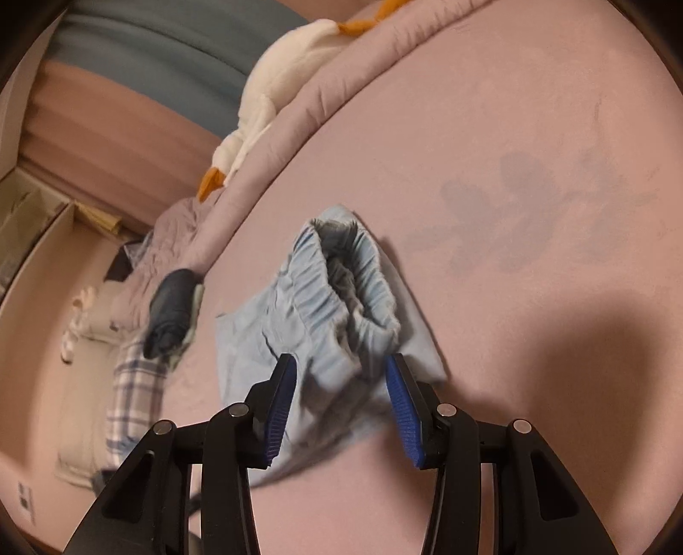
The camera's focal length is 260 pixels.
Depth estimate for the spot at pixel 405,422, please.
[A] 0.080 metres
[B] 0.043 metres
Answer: [A]
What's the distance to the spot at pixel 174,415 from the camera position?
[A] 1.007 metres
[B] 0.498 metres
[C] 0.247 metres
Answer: [B]
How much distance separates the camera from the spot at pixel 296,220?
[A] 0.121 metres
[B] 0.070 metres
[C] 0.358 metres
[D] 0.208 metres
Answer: [C]
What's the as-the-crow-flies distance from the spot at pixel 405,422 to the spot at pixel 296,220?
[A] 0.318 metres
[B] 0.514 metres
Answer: [A]
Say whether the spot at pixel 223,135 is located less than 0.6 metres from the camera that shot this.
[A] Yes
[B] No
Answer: [B]
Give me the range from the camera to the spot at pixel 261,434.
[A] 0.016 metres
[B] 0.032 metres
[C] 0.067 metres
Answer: [C]
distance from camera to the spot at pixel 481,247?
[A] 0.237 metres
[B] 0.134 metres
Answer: [B]
